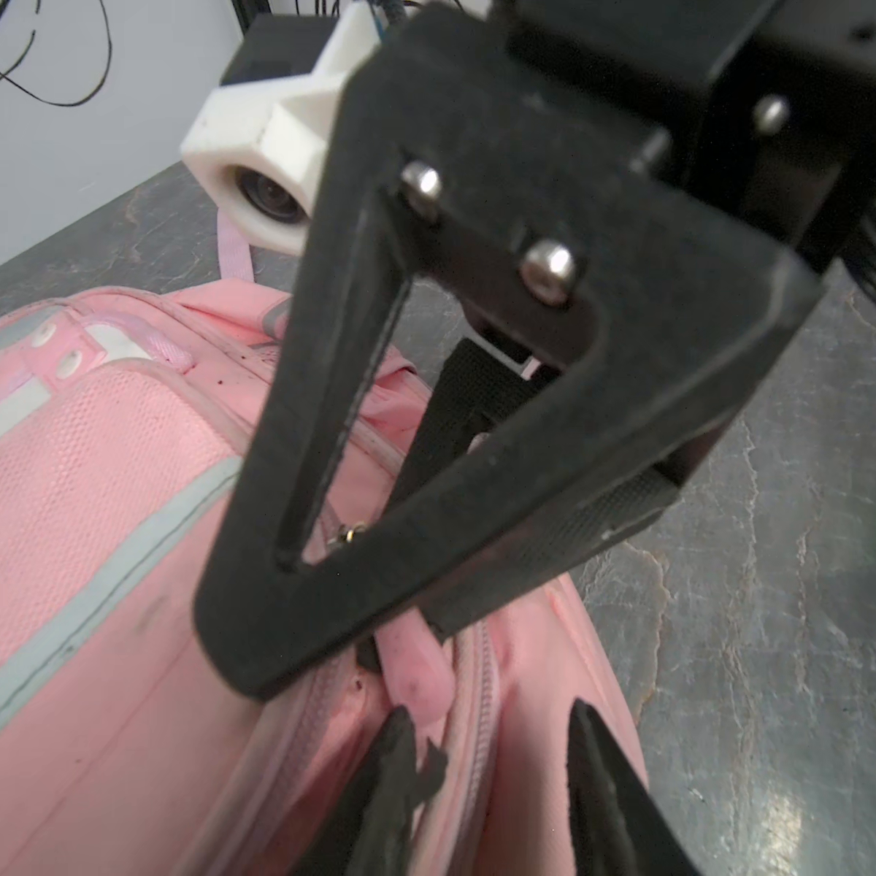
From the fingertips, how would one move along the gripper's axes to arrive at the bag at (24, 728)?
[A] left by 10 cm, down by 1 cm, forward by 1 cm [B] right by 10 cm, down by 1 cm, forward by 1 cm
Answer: [A]
